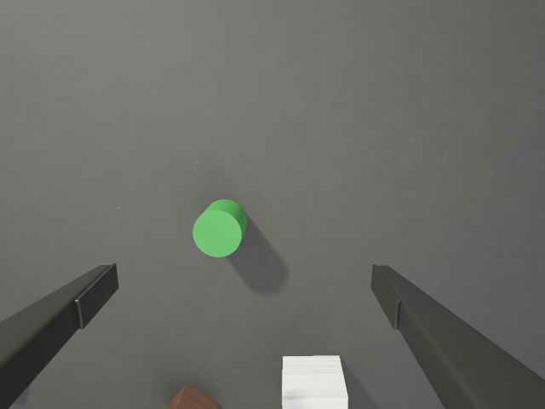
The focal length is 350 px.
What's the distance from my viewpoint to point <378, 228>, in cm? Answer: 23.2 centimeters
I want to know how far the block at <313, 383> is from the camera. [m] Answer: 0.231 meters
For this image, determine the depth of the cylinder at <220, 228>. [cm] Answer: 20.7 centimeters
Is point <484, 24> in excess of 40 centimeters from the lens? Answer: No
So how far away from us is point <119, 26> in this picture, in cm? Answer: 21.0 centimeters
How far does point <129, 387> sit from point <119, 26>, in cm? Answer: 25.7 centimeters
